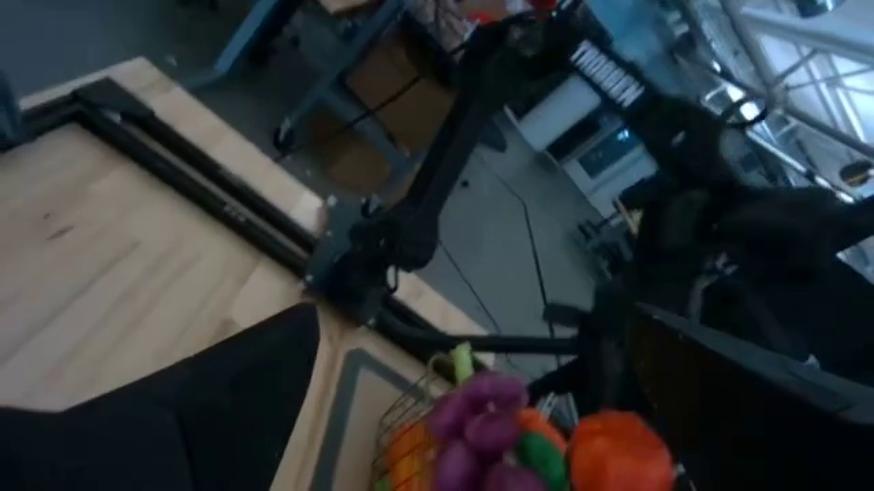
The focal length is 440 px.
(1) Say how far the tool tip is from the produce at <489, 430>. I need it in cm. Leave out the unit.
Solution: 30.8
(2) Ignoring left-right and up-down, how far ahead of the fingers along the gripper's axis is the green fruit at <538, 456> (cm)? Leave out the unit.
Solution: 23.6
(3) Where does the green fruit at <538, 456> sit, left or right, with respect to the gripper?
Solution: right
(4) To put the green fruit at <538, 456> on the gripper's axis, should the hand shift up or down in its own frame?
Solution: down
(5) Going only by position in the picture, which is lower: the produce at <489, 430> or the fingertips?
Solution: the produce at <489, 430>
